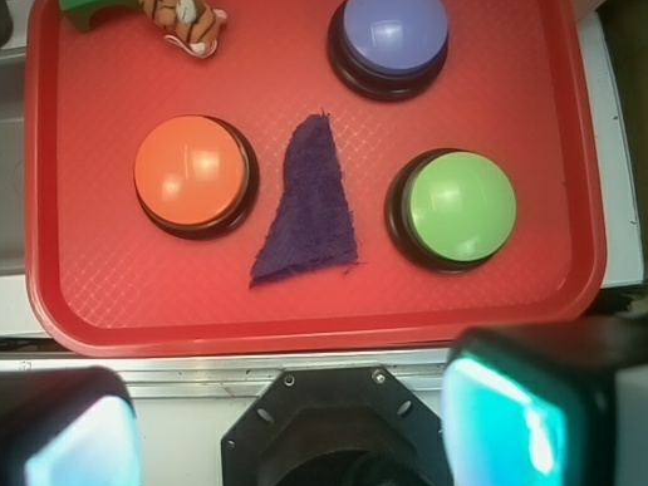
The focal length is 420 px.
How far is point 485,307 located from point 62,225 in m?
0.341

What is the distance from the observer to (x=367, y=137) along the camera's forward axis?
0.331 metres

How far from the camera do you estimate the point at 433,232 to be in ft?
0.962

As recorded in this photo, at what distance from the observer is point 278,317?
0.318 metres

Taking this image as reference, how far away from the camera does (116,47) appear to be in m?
0.322

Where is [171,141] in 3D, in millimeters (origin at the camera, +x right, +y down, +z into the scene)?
(-108, -72, 286)

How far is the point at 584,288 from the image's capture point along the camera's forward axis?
32.6 cm

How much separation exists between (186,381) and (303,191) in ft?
0.571

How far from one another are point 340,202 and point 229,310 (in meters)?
0.119

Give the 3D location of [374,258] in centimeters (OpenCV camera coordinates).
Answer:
(3.9, 1.2, 32.4)

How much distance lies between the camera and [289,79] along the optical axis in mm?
330

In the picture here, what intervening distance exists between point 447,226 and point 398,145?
8.2cm

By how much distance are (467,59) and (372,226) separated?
16.2cm

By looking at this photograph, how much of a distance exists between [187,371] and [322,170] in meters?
0.188

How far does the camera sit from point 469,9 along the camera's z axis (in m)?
0.347

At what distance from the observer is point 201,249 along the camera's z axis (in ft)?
1.035

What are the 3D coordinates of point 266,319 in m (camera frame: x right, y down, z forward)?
(-0.044, 0.059, 0.317)

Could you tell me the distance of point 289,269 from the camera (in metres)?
0.318
